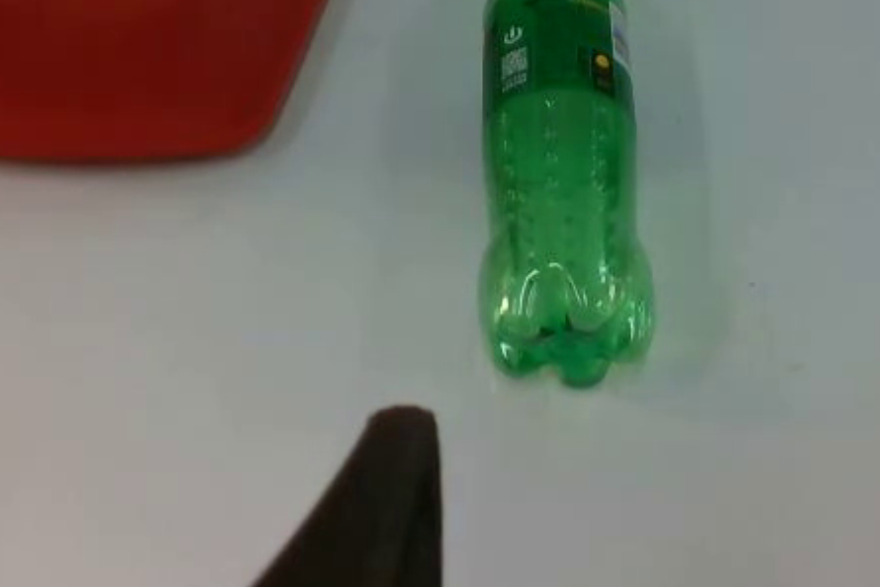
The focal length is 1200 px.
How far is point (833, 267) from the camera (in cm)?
46.1
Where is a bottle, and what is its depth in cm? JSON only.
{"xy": [566, 281], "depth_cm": 41.8}
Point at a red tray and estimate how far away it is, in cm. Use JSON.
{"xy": [127, 16], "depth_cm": 57.5}
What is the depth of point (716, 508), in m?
0.403
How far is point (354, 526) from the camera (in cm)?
9.1
